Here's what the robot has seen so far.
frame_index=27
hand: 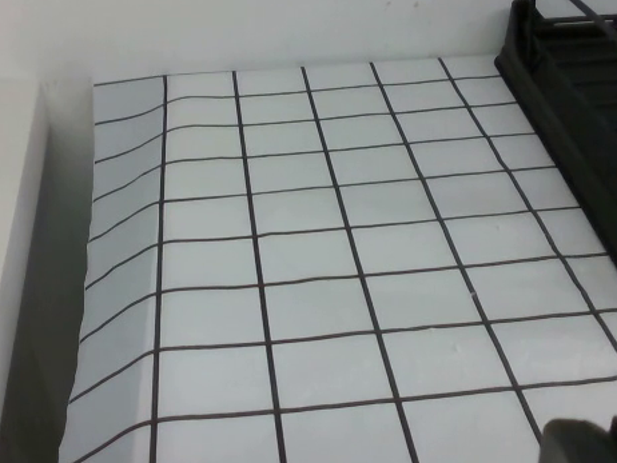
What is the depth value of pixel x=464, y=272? Around 40.7 cm
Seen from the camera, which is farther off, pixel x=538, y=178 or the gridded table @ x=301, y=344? Pixel x=538, y=178
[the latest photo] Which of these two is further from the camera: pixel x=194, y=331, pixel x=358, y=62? Pixel x=358, y=62
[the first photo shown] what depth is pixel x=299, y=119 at Around 53.6 cm
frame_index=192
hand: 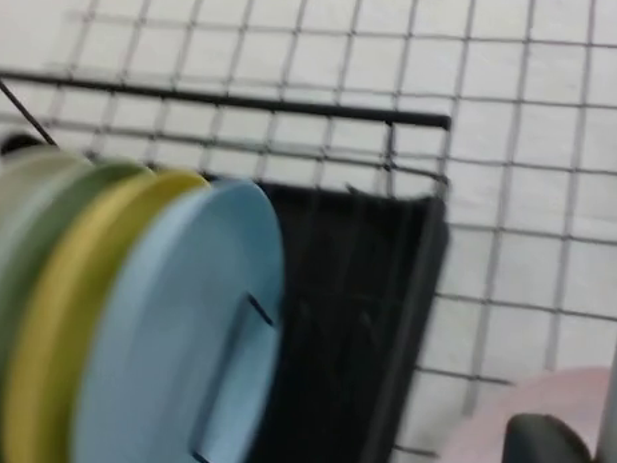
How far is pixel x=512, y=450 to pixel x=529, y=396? Around 36.3 cm
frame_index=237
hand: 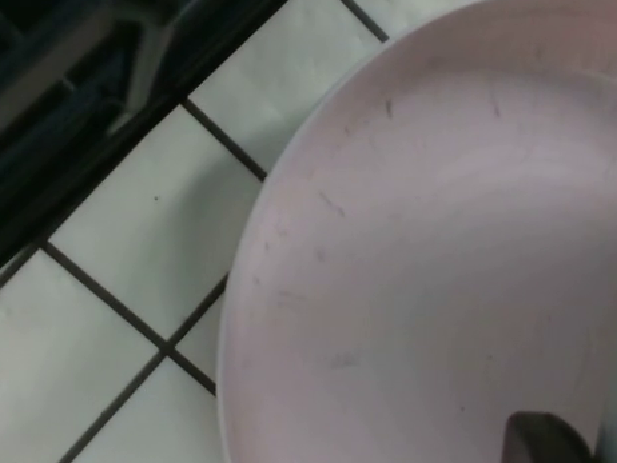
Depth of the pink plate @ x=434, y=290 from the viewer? Around 23.3 cm
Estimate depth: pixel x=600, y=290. Around 24.3 cm
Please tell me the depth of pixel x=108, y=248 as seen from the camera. Around 21.8 cm
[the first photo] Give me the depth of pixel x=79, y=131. Around 59.0 cm
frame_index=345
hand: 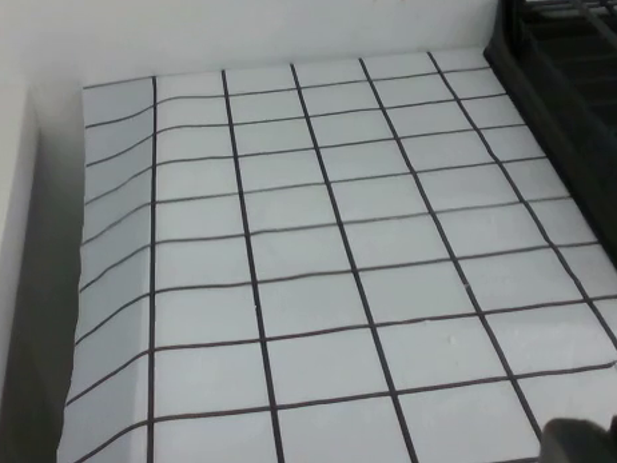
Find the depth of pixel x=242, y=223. Around 43.9 cm
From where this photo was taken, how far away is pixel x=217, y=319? Around 37.7 cm
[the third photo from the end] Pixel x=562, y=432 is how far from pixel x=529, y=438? Around 0.5 cm
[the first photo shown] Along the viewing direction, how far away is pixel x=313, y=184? Around 47.2 cm
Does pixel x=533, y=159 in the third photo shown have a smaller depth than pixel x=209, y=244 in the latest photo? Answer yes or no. Yes
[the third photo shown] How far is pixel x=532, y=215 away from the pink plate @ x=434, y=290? Around 3.7 cm
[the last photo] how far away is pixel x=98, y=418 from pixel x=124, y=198 Around 16.3 cm
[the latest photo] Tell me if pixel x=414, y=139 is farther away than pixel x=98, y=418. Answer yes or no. Yes
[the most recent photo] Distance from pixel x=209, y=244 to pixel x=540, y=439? Around 19.2 cm
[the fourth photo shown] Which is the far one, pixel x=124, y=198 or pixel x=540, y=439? Pixel x=124, y=198
